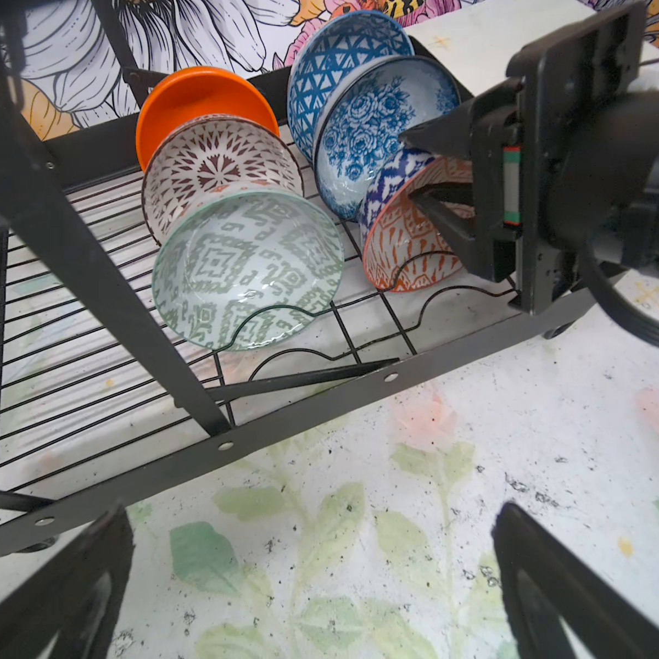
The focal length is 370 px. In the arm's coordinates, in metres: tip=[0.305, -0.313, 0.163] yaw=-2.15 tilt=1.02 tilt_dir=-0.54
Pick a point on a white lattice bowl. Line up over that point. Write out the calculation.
White lattice bowl: pixel (219, 149)
Spot straight below the gripper: (328, 550)
Error right in the picture ≈ -0.069 m
Error up in the picture ≈ 0.230 m
Picture right, in the arm's axes = (cos(yaw), sin(yaw)) = (cos(-2.15), sin(-2.15)) = (-0.547, -0.837)
Picture up, in the arm's axes = (-sin(yaw), cos(yaw)) = (0.837, -0.547)
Move = error right * picture right + error up * picture up = -0.069 * (-0.547, -0.837) + 0.230 * (0.837, -0.547) = (0.230, -0.068) m
Target = tip + move = (0.305, -0.313) + (0.230, -0.068) = (0.535, -0.381) m
Length of the move = sqrt(0.230^2 + (-0.068)^2) = 0.240 m
Lined up before the move (within 0.02 m)? 0.240 >= 0.02, so no
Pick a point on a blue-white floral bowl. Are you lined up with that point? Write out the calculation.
Blue-white floral bowl: pixel (395, 92)
Spot straight below the gripper: (328, 550)
Error right in the picture ≈ 0.063 m
Error up in the picture ≈ 0.282 m
Picture right, in the arm's axes = (cos(yaw), sin(yaw)) = (cos(-2.15), sin(-2.15)) = (-0.547, -0.837)
Picture up, in the arm's axes = (-sin(yaw), cos(yaw)) = (0.837, -0.547)
Move = error right * picture right + error up * picture up = 0.063 * (-0.547, -0.837) + 0.282 * (0.837, -0.547) = (0.202, -0.207) m
Target = tip + move = (0.305, -0.313) + (0.202, -0.207) = (0.507, -0.520) m
Length of the move = sqrt(0.202^2 + (-0.207)^2) = 0.289 m
Lined up (within 0.02 m)? 0.289 >= 0.02, so no
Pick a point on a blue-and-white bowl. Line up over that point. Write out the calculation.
Blue-and-white bowl: pixel (358, 37)
Spot straight below the gripper: (328, 550)
Error right in the picture ≈ 0.037 m
Error up in the picture ≈ 0.324 m
Picture right, in the arm's axes = (cos(yaw), sin(yaw)) = (cos(-2.15), sin(-2.15)) = (-0.547, -0.837)
Picture up, in the arm's axes = (-sin(yaw), cos(yaw)) = (0.837, -0.547)
Move = error right * picture right + error up * picture up = 0.037 * (-0.547, -0.837) + 0.324 * (0.837, -0.547) = (0.251, -0.208) m
Target = tip + move = (0.305, -0.313) + (0.251, -0.208) = (0.556, -0.521) m
Length of the move = sqrt(0.251^2 + (-0.208)^2) = 0.326 m
Lined up before the move (within 0.02 m)? 0.326 >= 0.02, so no
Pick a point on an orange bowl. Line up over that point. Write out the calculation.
Orange bowl: pixel (197, 92)
Spot straight below the gripper: (328, 550)
Error right in the picture ≈ -0.094 m
Error up in the picture ≈ 0.295 m
Picture right, in the arm's axes = (cos(yaw), sin(yaw)) = (cos(-2.15), sin(-2.15)) = (-0.547, -0.837)
Picture up, in the arm's axes = (-sin(yaw), cos(yaw)) = (0.837, -0.547)
Move = error right * picture right + error up * picture up = -0.094 * (-0.547, -0.837) + 0.295 * (0.837, -0.547) = (0.298, -0.083) m
Target = tip + move = (0.305, -0.313) + (0.298, -0.083) = (0.603, -0.396) m
Length of the move = sqrt(0.298^2 + (-0.083)^2) = 0.309 m
Lined up before the move (within 0.02 m)? 0.309 >= 0.02, so no
